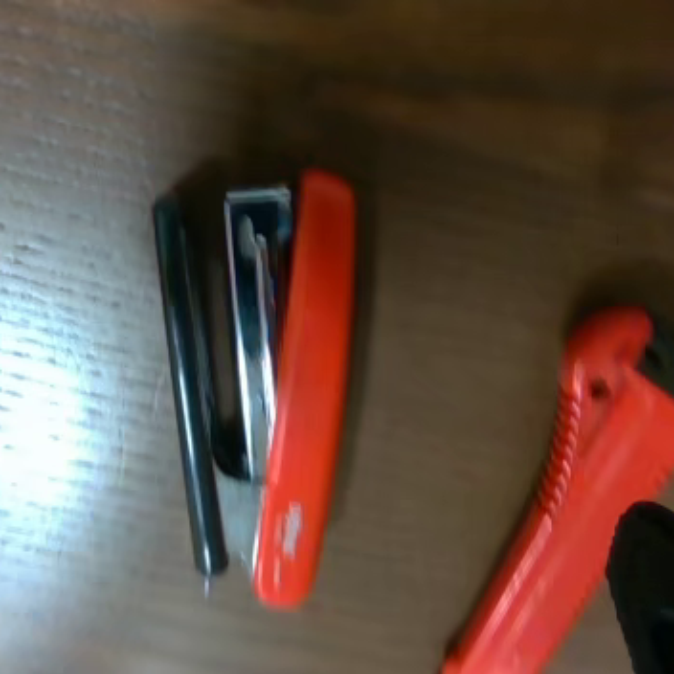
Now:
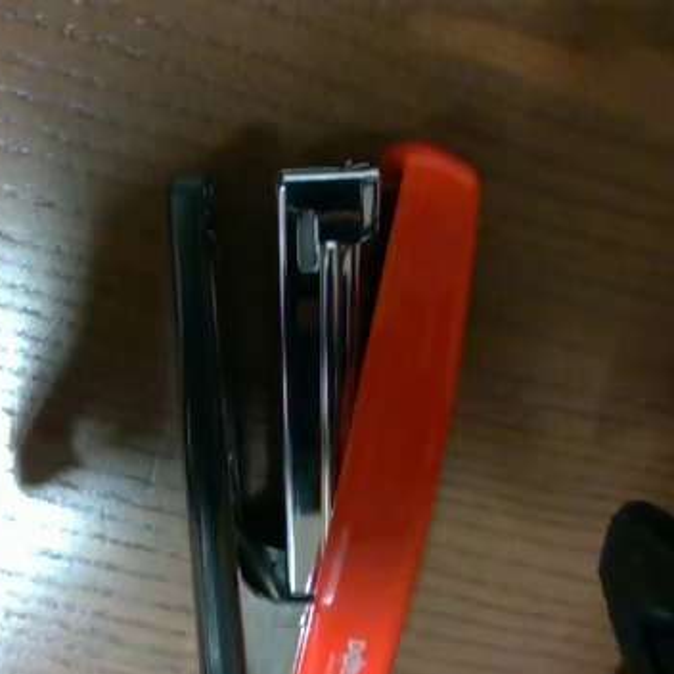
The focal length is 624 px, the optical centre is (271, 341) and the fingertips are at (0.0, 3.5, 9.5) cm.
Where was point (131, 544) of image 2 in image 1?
[141, 455]
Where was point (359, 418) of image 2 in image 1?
[285, 351]
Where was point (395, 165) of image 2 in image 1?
[300, 186]
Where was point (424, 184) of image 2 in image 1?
[316, 199]
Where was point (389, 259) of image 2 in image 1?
[297, 249]
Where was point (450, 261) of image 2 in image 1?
[337, 247]
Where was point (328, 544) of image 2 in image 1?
[272, 439]
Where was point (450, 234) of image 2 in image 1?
[336, 230]
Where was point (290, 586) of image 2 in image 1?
[249, 471]
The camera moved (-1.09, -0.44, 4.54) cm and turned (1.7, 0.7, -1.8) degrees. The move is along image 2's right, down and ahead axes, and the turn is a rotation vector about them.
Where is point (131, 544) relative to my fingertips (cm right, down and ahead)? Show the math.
Same point in image 1: (141, 455)
Lens distortion: small
With the camera's turn undone = (141, 455) rotated by (-1.7, -0.7, 1.8) degrees = (128, 470)
Parallax in y = 470 - 544 = -74 px
Pixels from centre = 470 - 341 = 129 px
Depth = (focal length * move down - pixels from centre * move ahead) / parallax = (624 * (-0.44) - 129 * 4.54) / (-74) = (-274.56 - 585.66) / (-74) = -860.22 / (-74) = 11.6 cm
Right of the camera = (x - centre x) * depth / focal length = (131 - 271) * 11.6 / 624 = -2.6 cm
Down from the camera = (y - centre y) * depth / focal length = (544 - 341) * 11.6 / 624 = 3.8 cm
From the fingertips = (right, down, depth) - fingertips = (-2.6, 3.8, 11.6) - (0.0, 3.5, 9.5) = (-2.6, 0.3, 2.1) cm
Between the fingers? no
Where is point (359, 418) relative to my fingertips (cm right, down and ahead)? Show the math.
Same point in image 1: (285, 351)
Lens distortion: small
With the camera's turn undone = (285, 351) rotated by (-1.7, -0.7, 1.8) degrees = (277, 370)
Parallax in x = 277 - 359 = -82 px
Pixels from centre = 277 - 271 = 6 px
Depth = (focal length * move right - pixels from centre * move ahead) / parallax = (624 * (-1.09) - 6 * 4.54) / (-82) = (-680.16 - 27.24) / (-82) = -707.4 / (-82) = 8.6 cm
Right of the camera = (x - centre x) * depth / focal length = (359 - 271) * 8.6 / 624 = 1.2 cm
Down from the camera = (y - centre y) * depth / focal length = (418 - 341) * 8.6 / 624 = 1.1 cm
From the fingertips = (right, down, depth) - fingertips = (1.2, 1.1, 8.6) - (0.0, 3.5, 9.5) = (1.2, -2.4, -0.9) cm
Between the fingers? no
